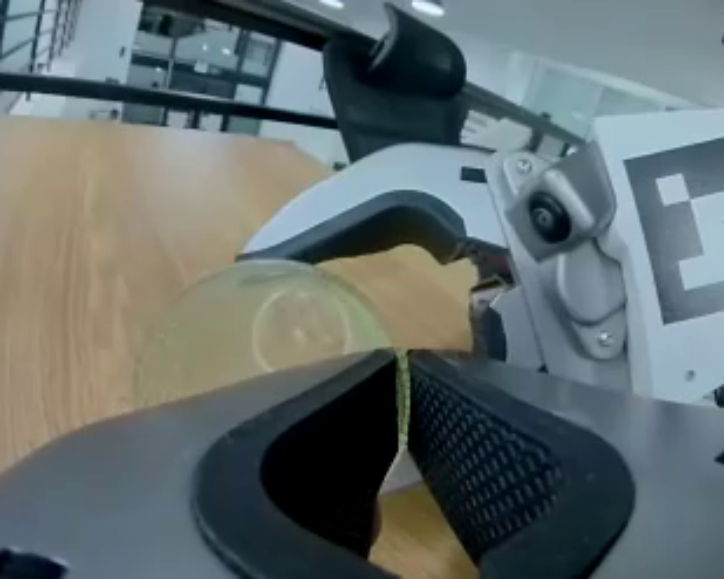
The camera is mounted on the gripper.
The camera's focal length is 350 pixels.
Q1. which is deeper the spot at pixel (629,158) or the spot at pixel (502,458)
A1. spot at pixel (629,158)

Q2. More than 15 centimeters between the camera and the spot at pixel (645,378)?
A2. no

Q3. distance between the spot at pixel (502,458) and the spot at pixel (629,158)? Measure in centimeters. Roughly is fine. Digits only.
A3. 9

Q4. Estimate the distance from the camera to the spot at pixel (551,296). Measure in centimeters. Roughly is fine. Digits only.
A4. 12

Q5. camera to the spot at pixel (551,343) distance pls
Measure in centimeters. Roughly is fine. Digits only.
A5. 12

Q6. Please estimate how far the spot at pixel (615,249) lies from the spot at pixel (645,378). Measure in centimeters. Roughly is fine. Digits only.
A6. 4

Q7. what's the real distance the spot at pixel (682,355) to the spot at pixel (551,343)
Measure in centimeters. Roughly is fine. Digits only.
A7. 4

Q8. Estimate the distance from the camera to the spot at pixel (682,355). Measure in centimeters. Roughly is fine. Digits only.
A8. 9

